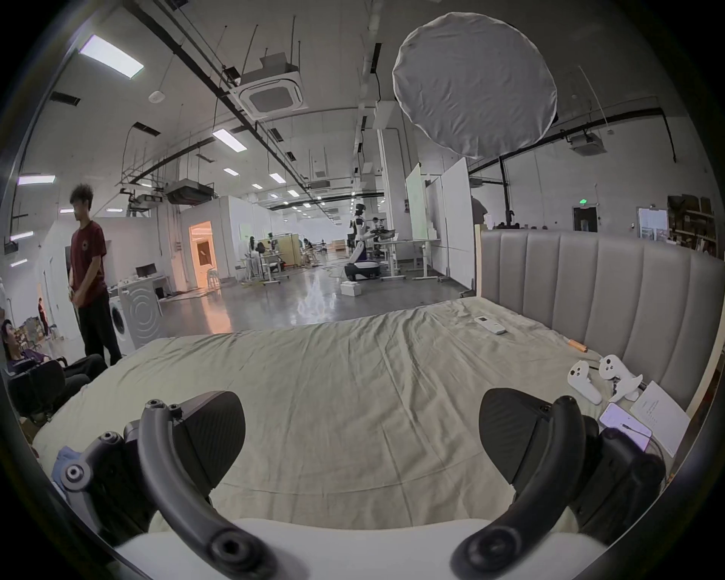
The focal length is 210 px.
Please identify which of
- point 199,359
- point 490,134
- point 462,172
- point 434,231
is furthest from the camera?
point 434,231

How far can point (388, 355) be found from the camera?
650 millimetres

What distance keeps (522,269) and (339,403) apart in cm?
81.6

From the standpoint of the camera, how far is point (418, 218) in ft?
12.953

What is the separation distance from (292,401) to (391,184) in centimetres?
607.5

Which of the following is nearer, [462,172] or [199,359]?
[199,359]

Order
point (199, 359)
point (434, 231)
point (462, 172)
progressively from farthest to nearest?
point (434, 231)
point (462, 172)
point (199, 359)

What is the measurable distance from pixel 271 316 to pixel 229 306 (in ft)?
5.160

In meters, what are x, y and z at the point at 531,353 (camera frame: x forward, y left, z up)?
(0.493, -0.505, -0.188)

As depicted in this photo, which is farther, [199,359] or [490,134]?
[490,134]

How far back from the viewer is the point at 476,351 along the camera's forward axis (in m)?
0.581

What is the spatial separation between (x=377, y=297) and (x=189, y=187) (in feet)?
21.409

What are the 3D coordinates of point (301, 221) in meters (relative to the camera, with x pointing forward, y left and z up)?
(7.199, 2.189, 2.455)

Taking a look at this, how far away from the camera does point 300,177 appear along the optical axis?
23.521 ft

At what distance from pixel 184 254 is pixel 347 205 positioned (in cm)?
615.5

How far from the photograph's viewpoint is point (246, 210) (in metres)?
6.807

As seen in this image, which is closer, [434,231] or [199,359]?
[199,359]

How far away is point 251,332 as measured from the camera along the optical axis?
94.6 cm

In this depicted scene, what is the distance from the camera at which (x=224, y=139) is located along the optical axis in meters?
3.085

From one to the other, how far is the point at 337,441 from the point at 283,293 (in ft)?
13.120

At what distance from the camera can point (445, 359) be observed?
579mm

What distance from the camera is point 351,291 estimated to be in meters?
3.235

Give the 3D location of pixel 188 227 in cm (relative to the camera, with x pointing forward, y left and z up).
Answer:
(564.0, 606.3, 217.3)
